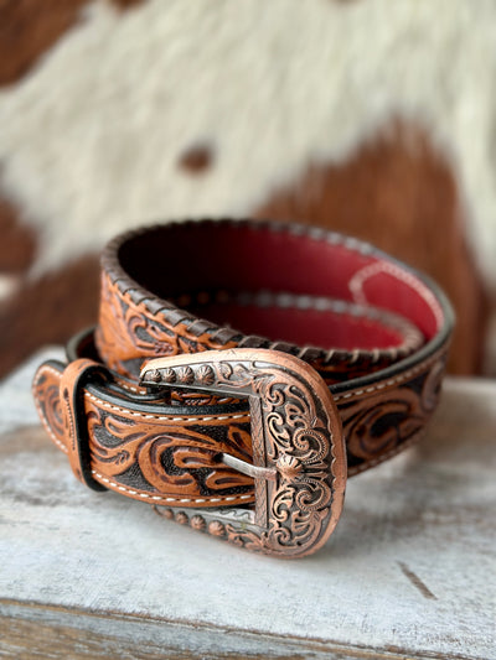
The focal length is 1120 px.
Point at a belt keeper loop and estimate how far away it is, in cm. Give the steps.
Pixel: (78, 417)
Edge pixels: (78, 359), (83, 483)
Apparent size = sqrt((83 - 78)^2 + (483 - 359)^2) = 124 px
True size: about 4.2 cm
Depth = focal length * true size / apparent size = 1120 * 4.2 / 124 = 37.9 cm
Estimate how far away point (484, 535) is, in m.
0.397
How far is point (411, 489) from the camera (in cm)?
42.5
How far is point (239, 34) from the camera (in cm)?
56.0
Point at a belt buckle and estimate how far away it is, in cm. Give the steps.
Pixel: (275, 442)
Edge pixels: (231, 351), (313, 551)
Apparent size = sqrt((313 - 231)^2 + (551 - 351)^2) = 216 px
True size: about 6.8 cm
Depth = focal length * true size / apparent size = 1120 * 6.8 / 216 = 35.3 cm
